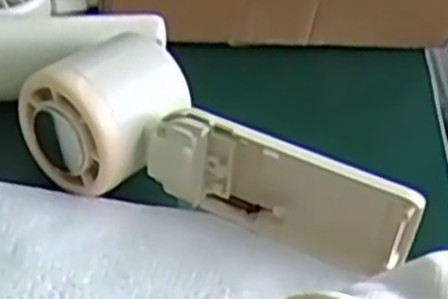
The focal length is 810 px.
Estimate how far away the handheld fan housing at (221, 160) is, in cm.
33.0
